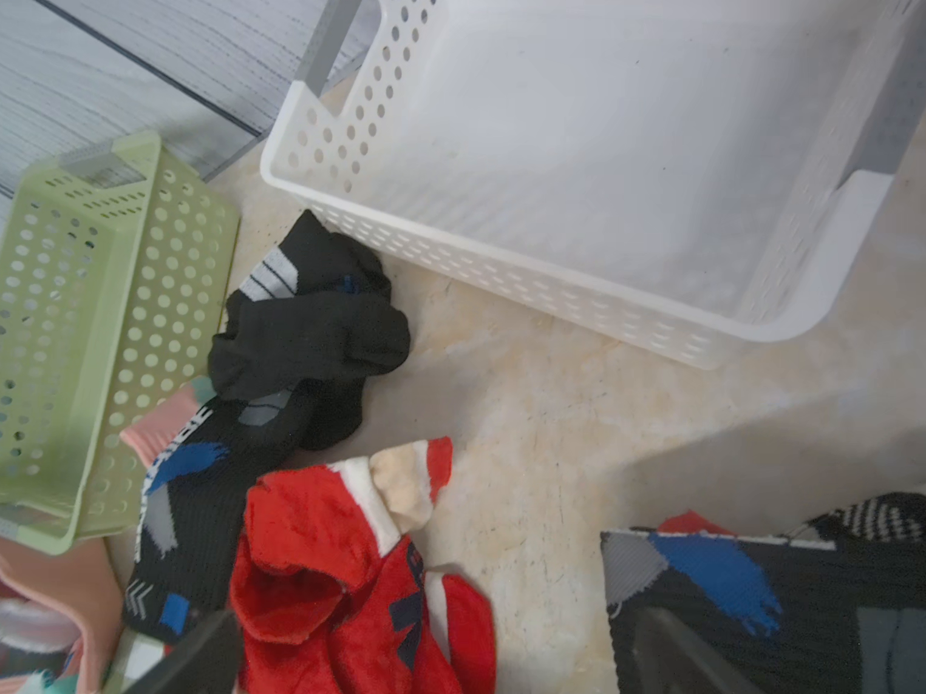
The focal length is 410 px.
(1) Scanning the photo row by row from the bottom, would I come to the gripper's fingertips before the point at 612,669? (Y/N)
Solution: N
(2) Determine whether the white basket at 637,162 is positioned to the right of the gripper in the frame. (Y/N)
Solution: Y
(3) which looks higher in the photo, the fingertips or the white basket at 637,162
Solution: the white basket at 637,162
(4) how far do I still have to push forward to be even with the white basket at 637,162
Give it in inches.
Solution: 8.6 in
